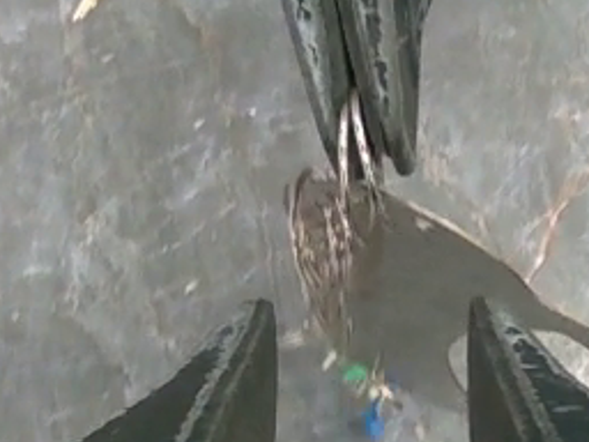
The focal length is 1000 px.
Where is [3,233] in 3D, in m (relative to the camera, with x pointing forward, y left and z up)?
(0.432, 0.122, -0.005)

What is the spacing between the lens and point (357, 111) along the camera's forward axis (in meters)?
0.143

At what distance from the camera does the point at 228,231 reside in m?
0.411

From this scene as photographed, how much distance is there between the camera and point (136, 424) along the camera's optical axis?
0.331 ft

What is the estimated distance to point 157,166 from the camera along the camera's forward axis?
428 mm

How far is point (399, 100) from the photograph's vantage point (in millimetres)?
141

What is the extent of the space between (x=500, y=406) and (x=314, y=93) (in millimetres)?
57

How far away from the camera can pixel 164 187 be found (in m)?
0.424

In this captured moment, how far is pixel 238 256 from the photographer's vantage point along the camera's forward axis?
0.406m

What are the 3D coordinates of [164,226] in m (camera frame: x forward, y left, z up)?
(0.418, 0.053, -0.002)

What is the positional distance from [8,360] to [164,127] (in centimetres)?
11.5

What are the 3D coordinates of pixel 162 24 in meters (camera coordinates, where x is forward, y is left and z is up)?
(0.455, 0.059, 0.089)

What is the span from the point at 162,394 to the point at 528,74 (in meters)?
0.327

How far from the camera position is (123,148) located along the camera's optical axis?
17.16 inches

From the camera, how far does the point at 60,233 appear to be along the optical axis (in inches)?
16.80

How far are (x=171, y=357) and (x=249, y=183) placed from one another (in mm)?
78

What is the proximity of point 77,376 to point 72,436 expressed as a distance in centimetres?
2.3
